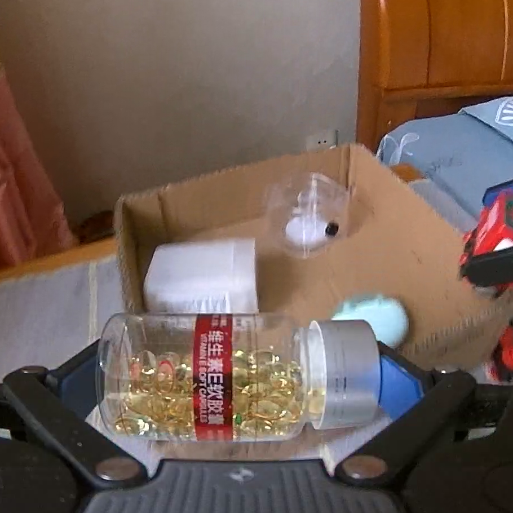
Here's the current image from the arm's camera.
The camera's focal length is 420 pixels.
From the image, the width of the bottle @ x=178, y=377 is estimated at 3.9 cm.
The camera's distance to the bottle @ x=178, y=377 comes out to 11.7 cm.
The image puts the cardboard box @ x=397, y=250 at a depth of 38.0 cm.
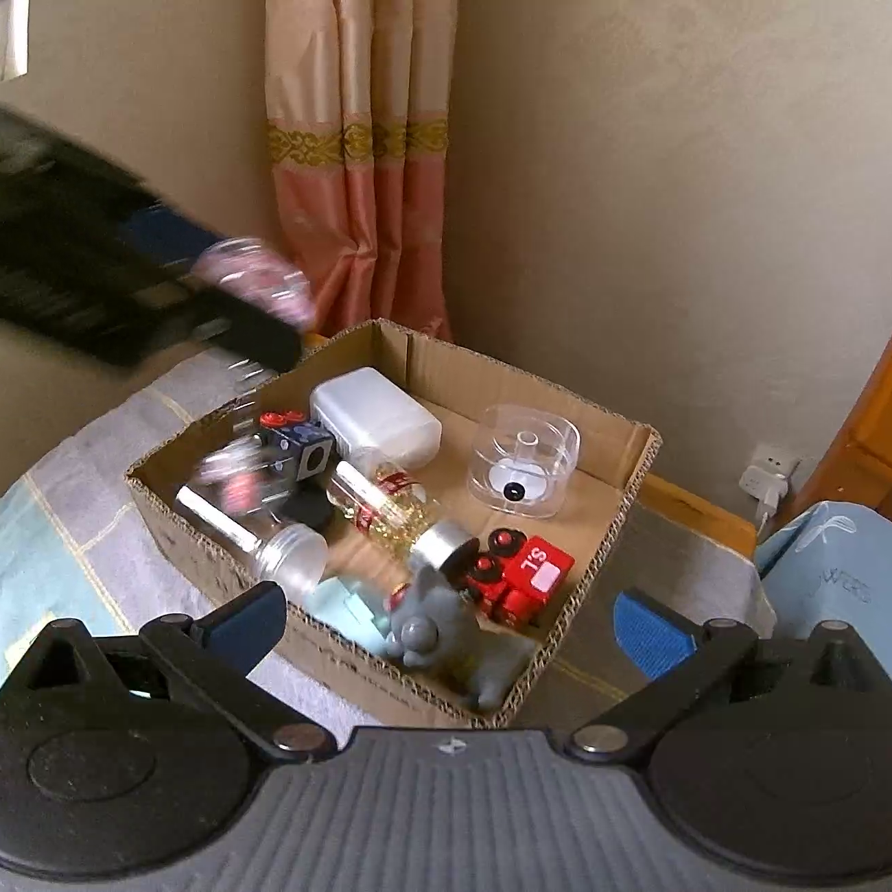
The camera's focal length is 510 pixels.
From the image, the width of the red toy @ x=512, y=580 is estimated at 4.5 cm.
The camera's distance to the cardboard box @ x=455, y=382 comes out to 41.5 cm.
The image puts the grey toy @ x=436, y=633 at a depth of 22.8 cm.
